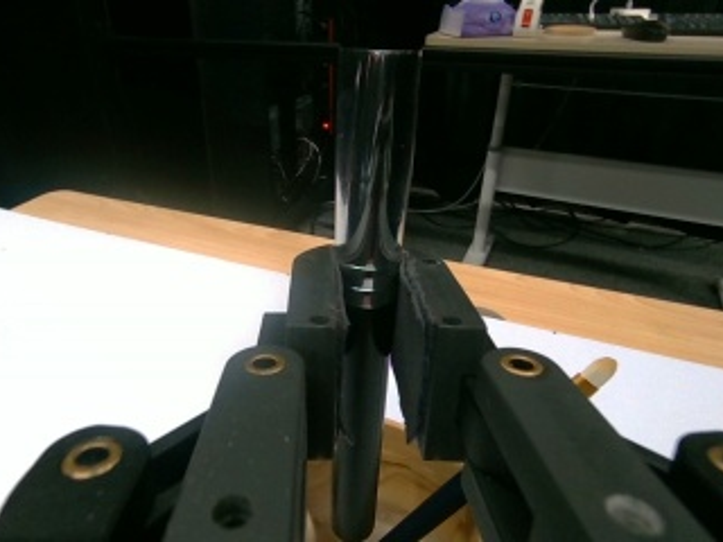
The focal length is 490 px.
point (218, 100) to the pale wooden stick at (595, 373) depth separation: 1.22 m
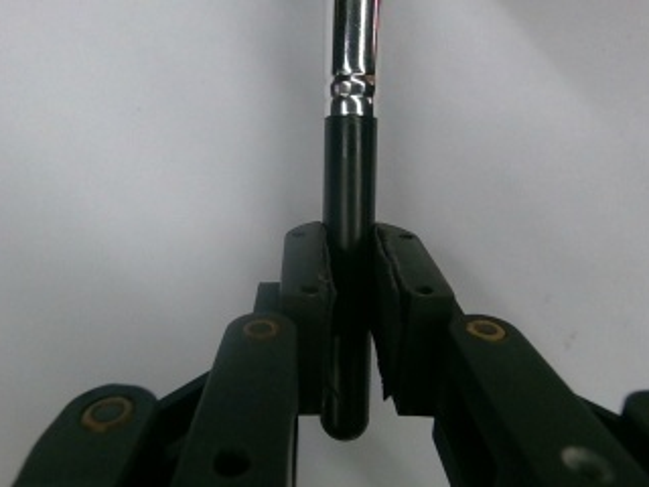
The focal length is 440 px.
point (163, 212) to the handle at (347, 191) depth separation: 0.04 m
